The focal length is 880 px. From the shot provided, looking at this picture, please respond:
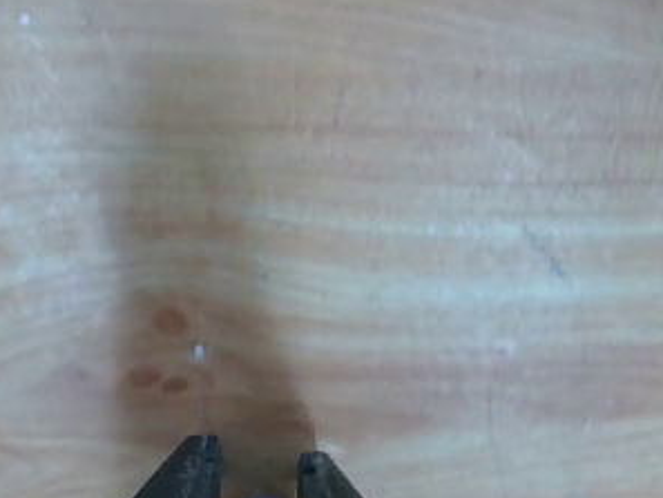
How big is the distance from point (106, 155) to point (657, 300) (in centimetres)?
9.2

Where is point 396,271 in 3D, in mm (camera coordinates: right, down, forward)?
(10, 4, 141)

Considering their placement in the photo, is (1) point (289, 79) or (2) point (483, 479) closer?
(1) point (289, 79)

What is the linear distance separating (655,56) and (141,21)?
0.248ft

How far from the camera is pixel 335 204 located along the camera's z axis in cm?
13.8

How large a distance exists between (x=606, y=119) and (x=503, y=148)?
0.052 ft

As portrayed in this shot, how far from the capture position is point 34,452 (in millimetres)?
143

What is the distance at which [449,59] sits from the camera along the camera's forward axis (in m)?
0.134

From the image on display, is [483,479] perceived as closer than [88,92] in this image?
No

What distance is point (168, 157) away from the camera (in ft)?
0.436

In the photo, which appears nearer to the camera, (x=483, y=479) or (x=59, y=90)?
(x=59, y=90)

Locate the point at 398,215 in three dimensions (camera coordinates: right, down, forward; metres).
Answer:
(0.010, -0.005, 0.139)

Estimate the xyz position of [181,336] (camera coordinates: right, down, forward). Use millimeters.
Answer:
(-24, 14, 140)

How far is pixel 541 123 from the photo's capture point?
0.452ft

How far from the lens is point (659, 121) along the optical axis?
14.0cm

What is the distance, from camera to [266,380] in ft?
0.473

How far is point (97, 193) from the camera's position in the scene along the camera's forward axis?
0.133m

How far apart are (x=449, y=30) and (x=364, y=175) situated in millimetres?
24

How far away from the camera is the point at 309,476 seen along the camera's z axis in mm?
123

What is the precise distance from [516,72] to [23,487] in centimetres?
10.5
